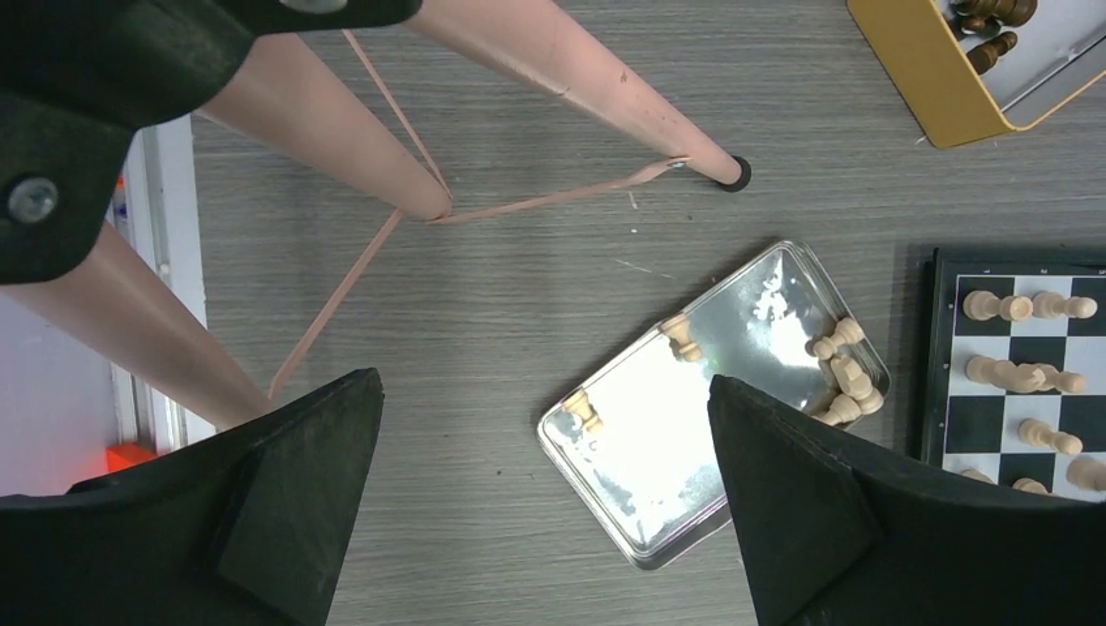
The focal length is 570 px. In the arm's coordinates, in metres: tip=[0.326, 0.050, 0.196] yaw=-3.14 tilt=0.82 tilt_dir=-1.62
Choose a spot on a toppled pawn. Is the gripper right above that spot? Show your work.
Toppled pawn: pixel (847, 335)
Where the gripper would land: (526, 330)
Offset right in the image ≈ 0.188 m
Offset up in the image ≈ -0.002 m
Image right, in the arm's axes = (cos(yaw), sin(yaw)) = (cos(-3.14), sin(-3.14)) = (-1.000, -0.002)
Image up, in the arm's axes = (-sin(yaw), cos(yaw)) = (0.002, -1.000)
Move = offset right * image right + offset up * image up = 0.188 * (-1.000, -0.002) + (-0.002) * (0.002, -1.000) = (-0.188, 0.002) m
New position = tip + move = (0.326, 0.050) + (-0.188, 0.002) = (0.138, 0.052) m
Distance to move = sqrt((-0.188)^2 + 0.002^2) = 0.188 m
Lined up (within 0.02 m)? 0.188 >= 0.02, so no
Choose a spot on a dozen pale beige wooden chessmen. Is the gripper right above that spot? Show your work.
Dozen pale beige wooden chessmen: pixel (677, 325)
Where the gripper would land: (526, 330)
Offset right in the image ≈ 0.086 m
Offset up in the image ≈ 0.004 m
Image right, in the arm's axes = (cos(yaw), sin(yaw)) = (cos(-3.14), sin(-3.14)) = (-1.000, -0.002)
Image up, in the arm's axes = (-sin(yaw), cos(yaw)) = (0.002, -1.000)
Move = offset right * image right + offset up * image up = 0.086 * (-1.000, -0.002) + 0.004 * (0.002, -1.000) = (-0.086, -0.004) m
New position = tip + move = (0.326, 0.050) + (-0.086, -0.004) = (0.240, 0.046) m
Distance to move = sqrt((-0.086)^2 + (-0.004)^2) = 0.086 m
Lined up (within 0.02 m)? 0.086 >= 0.02, so no
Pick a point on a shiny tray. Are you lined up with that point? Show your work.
Shiny tray: pixel (639, 468)
Where the gripper would land: (526, 330)
Offset right in the image ≈ 0.069 m
Offset up in the image ≈ -0.085 m
Image right, in the arm's axes = (cos(yaw), sin(yaw)) = (cos(-3.14), sin(-3.14)) = (-1.000, -0.002)
Image up, in the arm's axes = (-sin(yaw), cos(yaw)) = (0.002, -1.000)
Move = offset right * image right + offset up * image up = 0.069 * (-1.000, -0.002) + (-0.085) * (0.002, -1.000) = (-0.069, 0.085) m
New position = tip + move = (0.326, 0.050) + (-0.069, 0.085) = (0.257, 0.135) m
Distance to move = sqrt((-0.069)^2 + 0.085^2) = 0.109 m
Lined up (within 0.02 m)? 0.109 >= 0.02, so no
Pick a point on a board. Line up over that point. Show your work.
Board: pixel (969, 417)
Where the gripper would land: (526, 330)
Offset right in the image ≈ 0.264 m
Offset up in the image ≈ -0.052 m
Image right, in the arm's axes = (cos(yaw), sin(yaw)) = (cos(-3.14), sin(-3.14)) = (-1.000, -0.002)
Image up, in the arm's axes = (-sin(yaw), cos(yaw)) = (0.002, -1.000)
Move = offset right * image right + offset up * image up = 0.264 * (-1.000, -0.002) + (-0.052) * (0.002, -1.000) = (-0.264, 0.051) m
New position = tip + move = (0.326, 0.050) + (-0.264, 0.051) = (0.062, 0.101) m
Distance to move = sqrt((-0.264)^2 + 0.051^2) = 0.269 m
Already lined up (within 0.02 m)? 0.269 >= 0.02, so no
